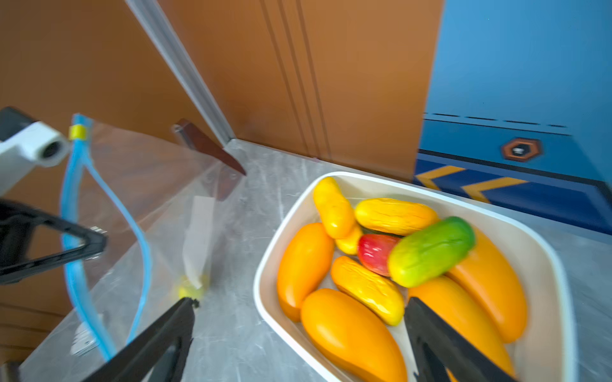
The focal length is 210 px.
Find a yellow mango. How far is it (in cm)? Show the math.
Position in the image: (387, 215)
Opposite edges: (393, 233), (399, 200)
Size in pixels = √((399 - 393)² + (233 - 200)²) = 34 px
Real size ≈ 4.9 cm
Depth = focal length · real size / size in pixels = 210 · 4.9 / 34 = 30.3 cm
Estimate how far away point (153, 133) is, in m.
0.600
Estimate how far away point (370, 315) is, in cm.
29.6
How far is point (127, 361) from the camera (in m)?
0.060
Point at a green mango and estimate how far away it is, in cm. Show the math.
Position in the image: (428, 252)
Opposite edges: (389, 271), (473, 231)
Size in pixels = √((473 - 389)² + (271 - 231)²) = 93 px
Real size ≈ 11.6 cm
Depth = focal length · real size / size in pixels = 210 · 11.6 / 93 = 26.2 cm
